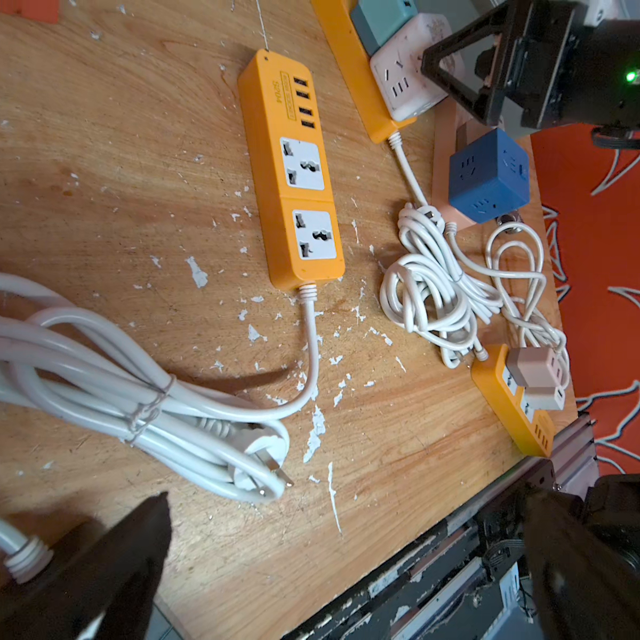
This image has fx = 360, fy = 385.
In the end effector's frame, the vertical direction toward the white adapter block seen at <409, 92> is up.
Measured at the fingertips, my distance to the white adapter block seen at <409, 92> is 312 millimetres.
